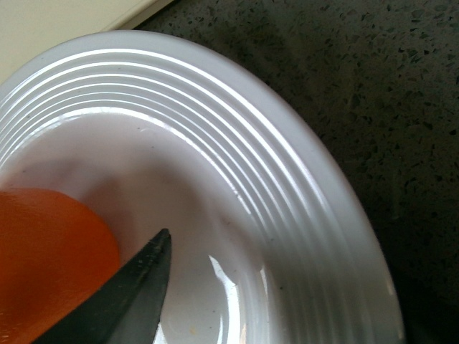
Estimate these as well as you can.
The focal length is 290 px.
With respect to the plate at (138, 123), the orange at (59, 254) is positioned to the left in the frame.
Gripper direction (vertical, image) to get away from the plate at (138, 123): down.
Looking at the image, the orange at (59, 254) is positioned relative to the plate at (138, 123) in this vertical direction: down.
